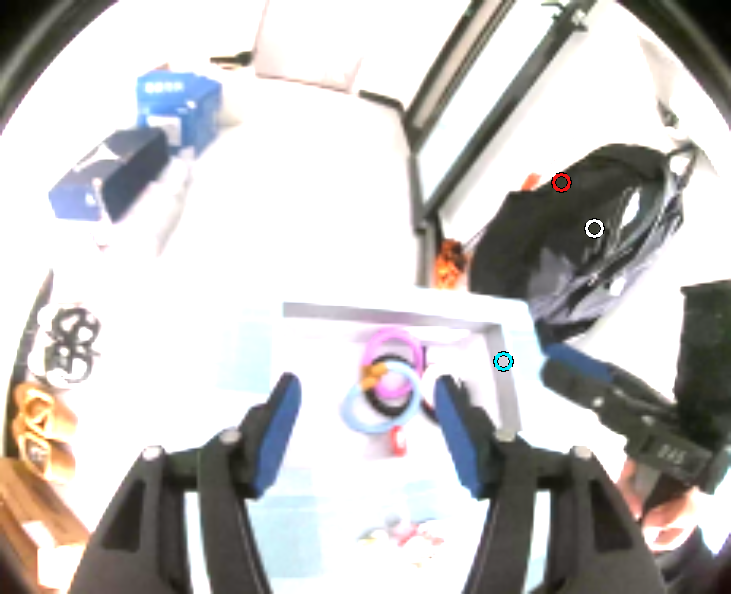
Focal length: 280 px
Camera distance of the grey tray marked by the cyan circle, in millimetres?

Roughly 211 mm

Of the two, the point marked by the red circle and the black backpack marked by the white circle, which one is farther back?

The point marked by the red circle

